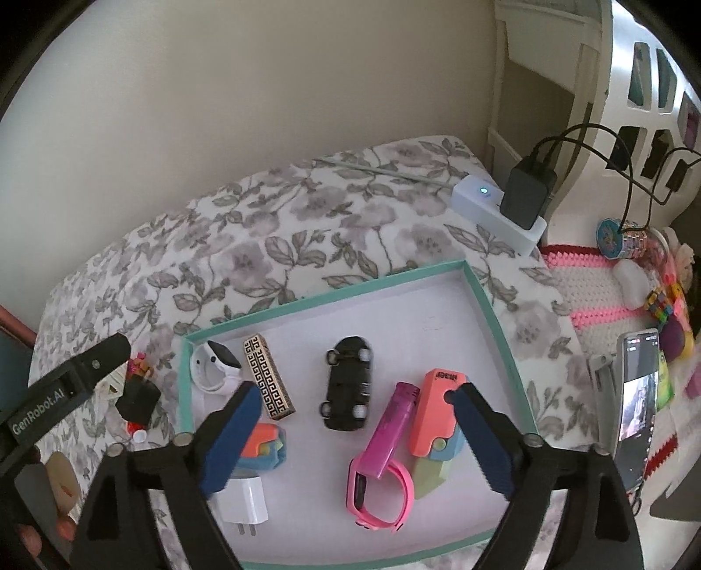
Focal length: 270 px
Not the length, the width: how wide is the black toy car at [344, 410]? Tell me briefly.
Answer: Looks like 32 mm.
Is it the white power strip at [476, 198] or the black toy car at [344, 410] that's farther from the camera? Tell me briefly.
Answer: Farther: the white power strip
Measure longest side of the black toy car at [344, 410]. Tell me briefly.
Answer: Probably 74 mm.
